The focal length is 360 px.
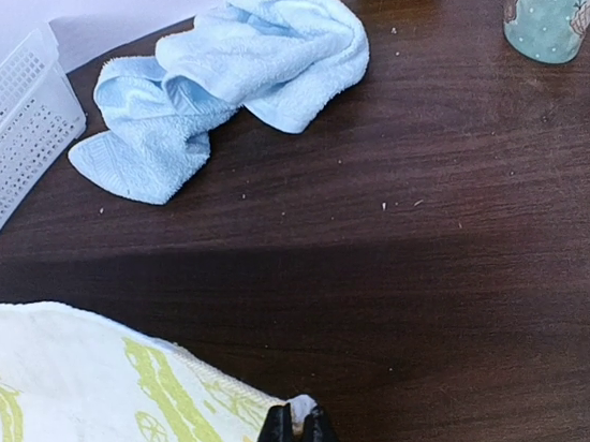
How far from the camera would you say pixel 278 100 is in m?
0.277

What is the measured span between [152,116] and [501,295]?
0.300m

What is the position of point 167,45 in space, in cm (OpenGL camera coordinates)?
(-11.6, 16.1, -29.4)

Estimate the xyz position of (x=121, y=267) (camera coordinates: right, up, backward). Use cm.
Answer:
(-15.0, -4.0, -28.9)

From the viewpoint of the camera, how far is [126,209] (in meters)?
0.315

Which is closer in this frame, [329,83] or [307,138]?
[329,83]

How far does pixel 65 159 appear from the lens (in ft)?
1.275

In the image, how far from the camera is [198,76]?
0.724 feet

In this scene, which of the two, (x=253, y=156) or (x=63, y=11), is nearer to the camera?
(x=253, y=156)

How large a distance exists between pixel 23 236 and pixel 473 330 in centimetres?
47.5

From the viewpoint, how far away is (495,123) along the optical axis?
240 millimetres

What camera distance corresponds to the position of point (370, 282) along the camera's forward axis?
0.223 m

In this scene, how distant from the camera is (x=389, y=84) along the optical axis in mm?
283

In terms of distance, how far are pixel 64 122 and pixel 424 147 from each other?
0.391 meters

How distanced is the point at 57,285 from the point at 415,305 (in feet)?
1.074

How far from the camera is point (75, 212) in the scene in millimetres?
339

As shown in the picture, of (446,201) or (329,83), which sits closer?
(446,201)
